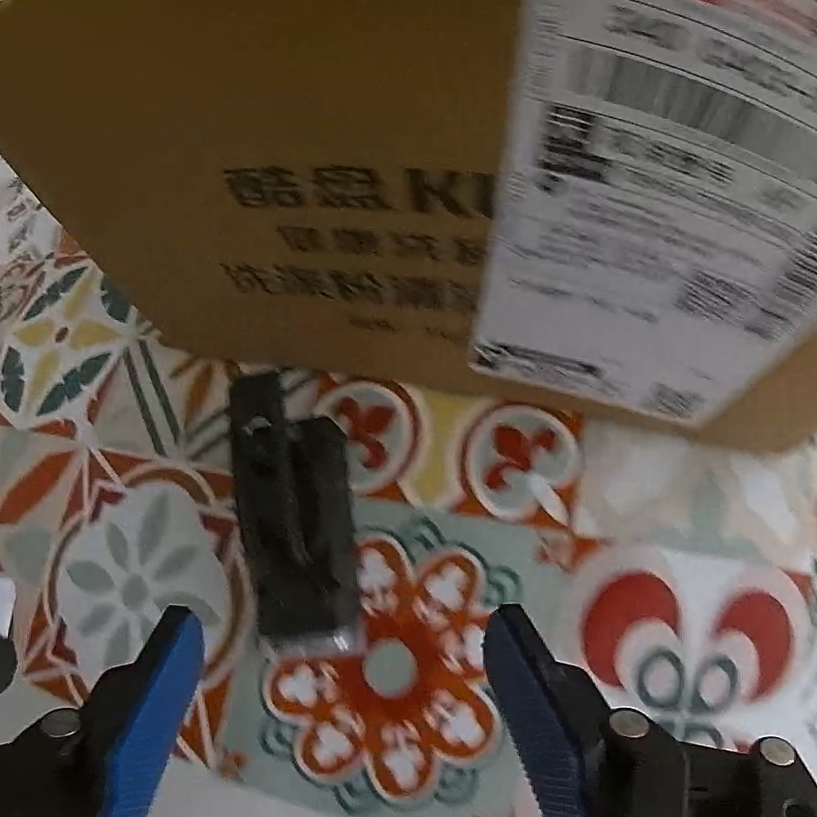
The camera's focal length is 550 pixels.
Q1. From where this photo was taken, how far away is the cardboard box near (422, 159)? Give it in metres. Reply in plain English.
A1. The cardboard box near (422, 159) sits 0.084 m from the camera.

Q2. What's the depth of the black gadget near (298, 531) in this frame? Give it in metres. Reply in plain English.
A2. Measured from the camera, the black gadget near (298, 531) is 0.136 m away.

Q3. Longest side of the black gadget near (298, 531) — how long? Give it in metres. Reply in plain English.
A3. From one end to the other, the black gadget near (298, 531) is roughly 0.070 m.

